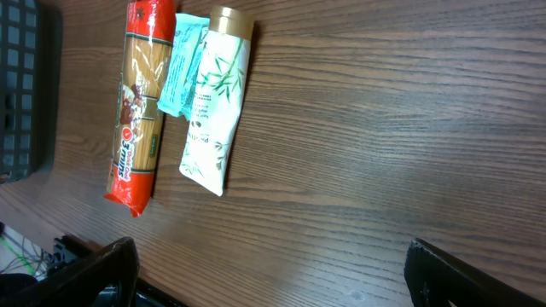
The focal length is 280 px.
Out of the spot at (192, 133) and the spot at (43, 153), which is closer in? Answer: The spot at (192, 133).
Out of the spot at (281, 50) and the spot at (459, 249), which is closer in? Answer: The spot at (459, 249).
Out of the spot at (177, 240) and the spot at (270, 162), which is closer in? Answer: The spot at (270, 162).
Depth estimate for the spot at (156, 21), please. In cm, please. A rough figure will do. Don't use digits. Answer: Thirty-six centimetres.
